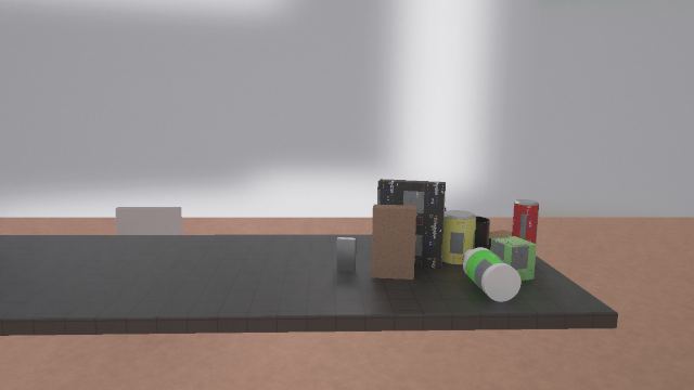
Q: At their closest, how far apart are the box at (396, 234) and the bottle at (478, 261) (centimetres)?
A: 9.6
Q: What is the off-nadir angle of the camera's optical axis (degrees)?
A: 80
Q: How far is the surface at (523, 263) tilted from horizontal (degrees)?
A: 90
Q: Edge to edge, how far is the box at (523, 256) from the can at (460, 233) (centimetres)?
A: 5.3
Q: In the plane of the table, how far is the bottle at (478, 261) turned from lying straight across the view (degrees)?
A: 84
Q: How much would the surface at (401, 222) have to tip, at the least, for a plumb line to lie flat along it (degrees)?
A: 0
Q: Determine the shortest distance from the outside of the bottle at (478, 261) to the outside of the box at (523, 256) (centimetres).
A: 1.8
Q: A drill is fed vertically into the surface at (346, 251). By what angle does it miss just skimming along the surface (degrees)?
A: 0
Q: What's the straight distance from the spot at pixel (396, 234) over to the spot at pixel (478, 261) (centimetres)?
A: 16.4
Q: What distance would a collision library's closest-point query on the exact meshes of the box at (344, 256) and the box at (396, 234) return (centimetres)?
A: 3.5
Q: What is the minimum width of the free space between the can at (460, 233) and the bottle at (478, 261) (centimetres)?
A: 3.6
